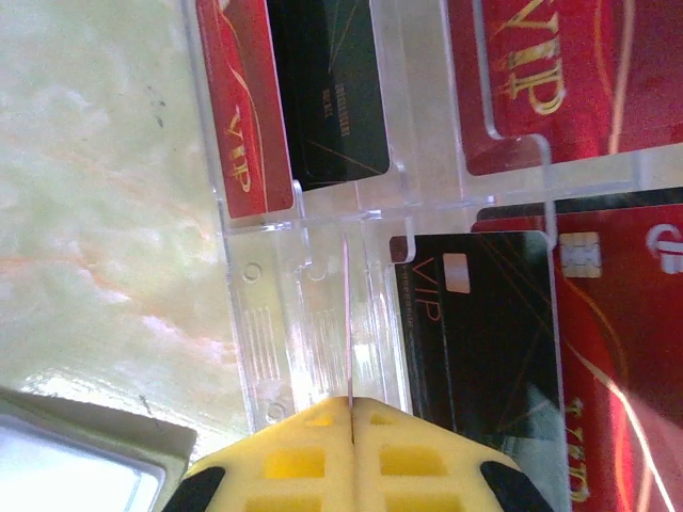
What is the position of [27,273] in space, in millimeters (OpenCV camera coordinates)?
(-122, 6, 157)

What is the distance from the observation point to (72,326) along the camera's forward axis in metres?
0.162

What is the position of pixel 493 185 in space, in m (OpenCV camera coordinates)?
(0.040, -0.019, 0.111)

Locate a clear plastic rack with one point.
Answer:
(280, 321)

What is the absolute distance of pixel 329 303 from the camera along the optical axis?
0.181 meters

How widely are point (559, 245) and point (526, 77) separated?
0.042 metres

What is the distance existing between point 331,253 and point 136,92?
0.326ft

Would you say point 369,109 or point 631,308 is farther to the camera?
point 369,109

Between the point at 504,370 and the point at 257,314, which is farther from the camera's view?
the point at 257,314

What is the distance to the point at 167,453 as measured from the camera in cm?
17.3

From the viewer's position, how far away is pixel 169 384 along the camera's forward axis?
0.562 ft

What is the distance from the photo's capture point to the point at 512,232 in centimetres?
10.6

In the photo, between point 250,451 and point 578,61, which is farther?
point 578,61

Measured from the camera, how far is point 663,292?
0.289ft

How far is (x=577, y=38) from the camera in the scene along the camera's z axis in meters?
0.092

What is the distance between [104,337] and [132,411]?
33 millimetres

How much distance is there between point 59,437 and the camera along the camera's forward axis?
0.160 meters

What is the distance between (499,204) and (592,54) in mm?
39
